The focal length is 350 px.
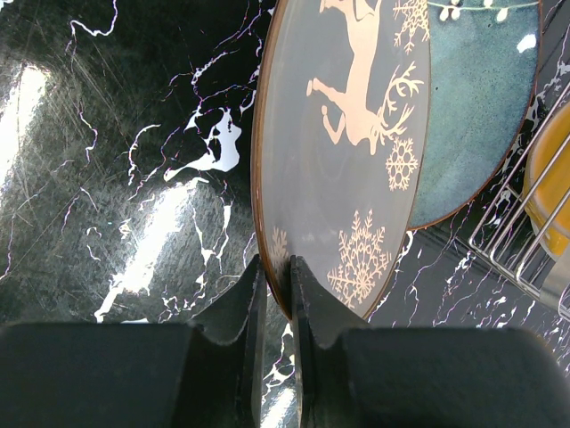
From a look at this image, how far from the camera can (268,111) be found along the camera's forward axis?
0.406 ft

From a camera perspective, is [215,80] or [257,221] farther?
[215,80]

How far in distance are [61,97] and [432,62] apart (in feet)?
0.837

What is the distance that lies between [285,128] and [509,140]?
27.8 cm

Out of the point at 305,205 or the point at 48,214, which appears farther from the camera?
the point at 48,214

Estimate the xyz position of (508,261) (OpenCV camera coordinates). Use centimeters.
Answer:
(26.3, 5.3, 40.8)

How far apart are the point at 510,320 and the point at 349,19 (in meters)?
0.467

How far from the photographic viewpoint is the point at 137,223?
217mm

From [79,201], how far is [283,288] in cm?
13.8

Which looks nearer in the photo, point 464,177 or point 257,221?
point 257,221

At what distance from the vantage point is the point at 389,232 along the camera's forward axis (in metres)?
0.254

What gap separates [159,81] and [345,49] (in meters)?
0.104

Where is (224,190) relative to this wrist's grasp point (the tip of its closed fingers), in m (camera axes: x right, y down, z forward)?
(-0.039, -0.037, 0.083)

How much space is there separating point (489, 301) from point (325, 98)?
384mm

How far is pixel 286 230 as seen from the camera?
0.485 feet

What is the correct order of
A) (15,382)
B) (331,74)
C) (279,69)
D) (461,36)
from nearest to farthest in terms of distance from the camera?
(15,382)
(279,69)
(331,74)
(461,36)

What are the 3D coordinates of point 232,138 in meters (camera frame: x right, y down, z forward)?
(-0.035, -0.050, 0.222)

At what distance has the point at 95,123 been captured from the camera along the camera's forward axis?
0.188 meters

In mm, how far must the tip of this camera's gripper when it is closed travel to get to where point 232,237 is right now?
105

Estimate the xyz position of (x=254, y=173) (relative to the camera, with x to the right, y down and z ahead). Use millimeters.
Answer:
(-11, -16, 125)

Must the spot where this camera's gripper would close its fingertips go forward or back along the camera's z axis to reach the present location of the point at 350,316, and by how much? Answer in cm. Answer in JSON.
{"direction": "back", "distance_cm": 6.8}

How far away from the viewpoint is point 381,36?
0.616 feet

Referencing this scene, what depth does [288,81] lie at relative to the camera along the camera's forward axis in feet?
0.431

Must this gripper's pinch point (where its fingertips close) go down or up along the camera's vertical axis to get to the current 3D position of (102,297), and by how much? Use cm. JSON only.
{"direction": "down", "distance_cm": 3.3}

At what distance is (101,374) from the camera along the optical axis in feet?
0.102

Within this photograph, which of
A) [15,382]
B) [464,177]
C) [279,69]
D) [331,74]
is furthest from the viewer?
[464,177]

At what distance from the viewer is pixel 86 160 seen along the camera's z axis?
0.193m
